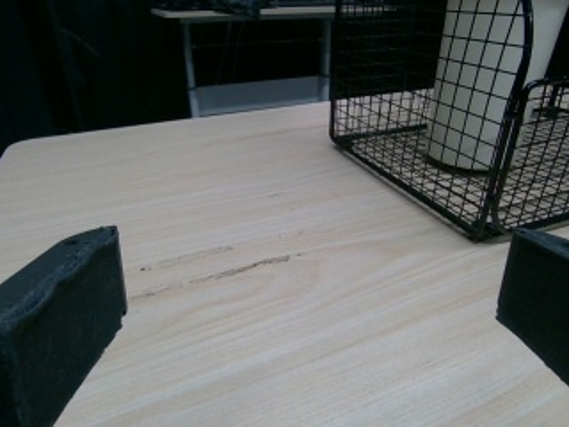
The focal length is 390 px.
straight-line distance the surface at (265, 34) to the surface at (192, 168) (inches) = 62
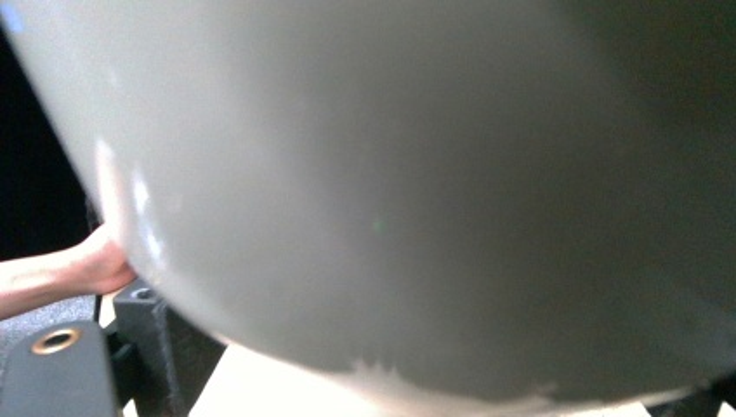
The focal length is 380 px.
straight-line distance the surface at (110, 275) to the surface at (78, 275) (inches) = 1
